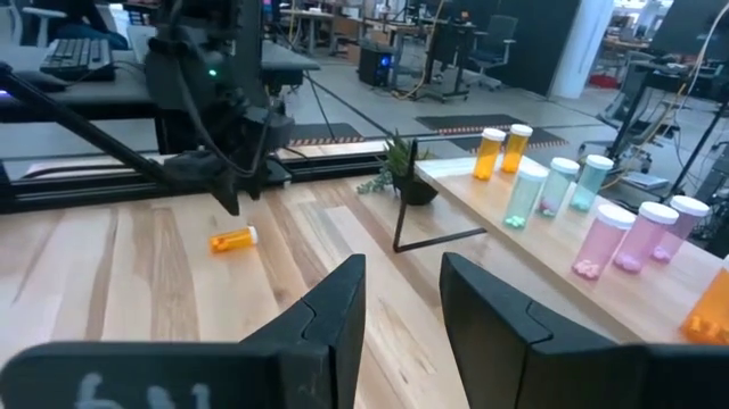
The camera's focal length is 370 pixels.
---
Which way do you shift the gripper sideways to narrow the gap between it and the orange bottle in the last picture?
right
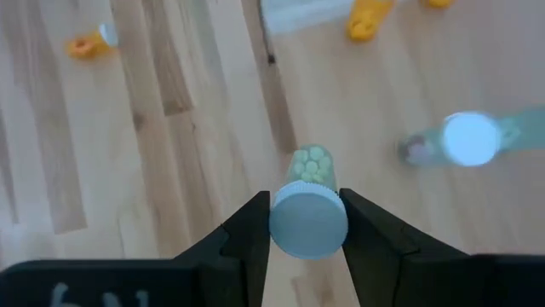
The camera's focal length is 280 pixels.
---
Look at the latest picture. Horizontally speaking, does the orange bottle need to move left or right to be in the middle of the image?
right
